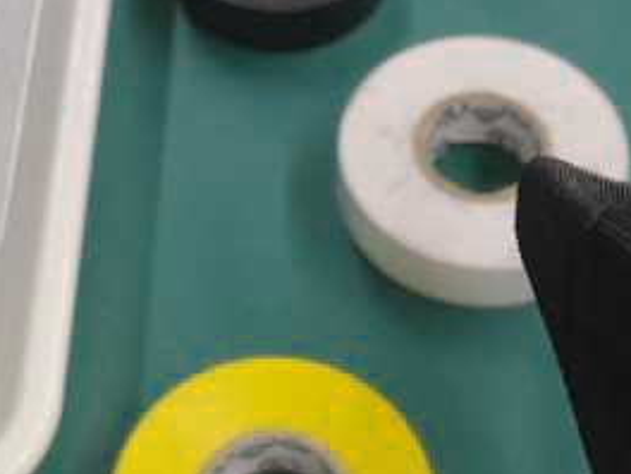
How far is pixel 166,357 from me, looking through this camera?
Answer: It's about 389 millimetres away.
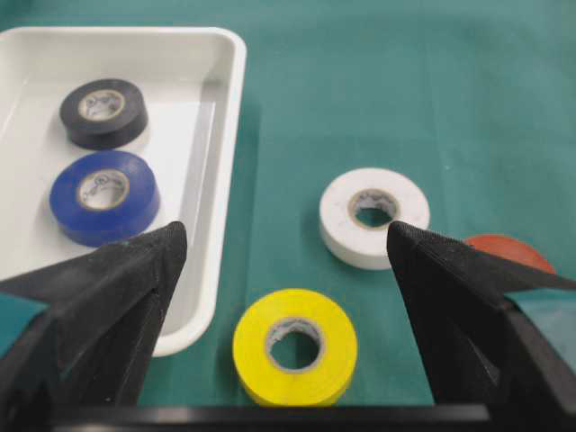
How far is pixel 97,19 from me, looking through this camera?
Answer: It's about 574 millimetres away.
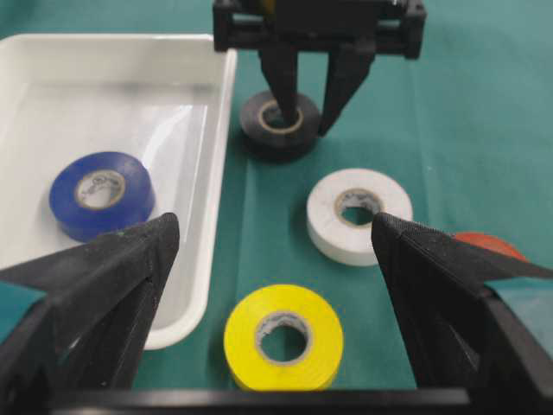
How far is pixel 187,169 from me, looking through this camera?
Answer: It's about 455 millimetres away.
